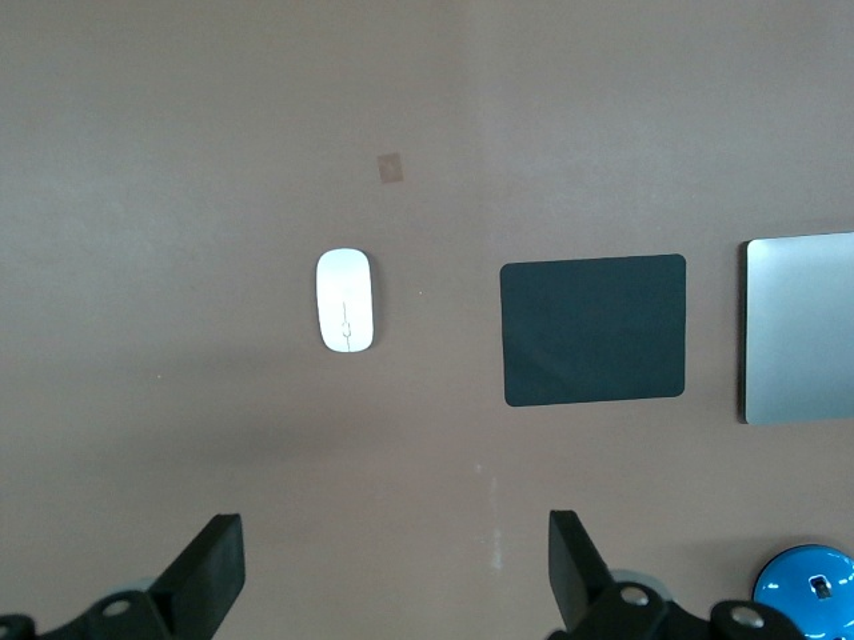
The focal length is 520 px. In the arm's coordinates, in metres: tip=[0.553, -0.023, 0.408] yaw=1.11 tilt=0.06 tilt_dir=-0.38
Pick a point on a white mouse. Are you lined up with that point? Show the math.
White mouse: pixel (344, 303)
Where the gripper would land: (420, 325)
Offset right in the picture: about -0.080 m
Offset up in the picture: about 0.027 m
Picture right, in the arm's axes = (cos(yaw), sin(yaw)) = (cos(1.11), sin(1.11)) = (0.445, 0.896)
Picture up, in the arm's axes = (-sin(yaw), cos(yaw)) = (-0.896, 0.445)
Move = offset right * picture right + offset up * picture up = -0.080 * (0.445, 0.896) + 0.027 * (-0.896, 0.445) = (-0.060, -0.060) m
Target = tip + move = (0.553, -0.023) + (-0.060, -0.060) = (0.493, -0.083) m
Length of the move = sqrt((-0.060)^2 + (-0.060)^2) = 0.085 m
Lined up (within 0.02 m)? 0.085 >= 0.02, so no
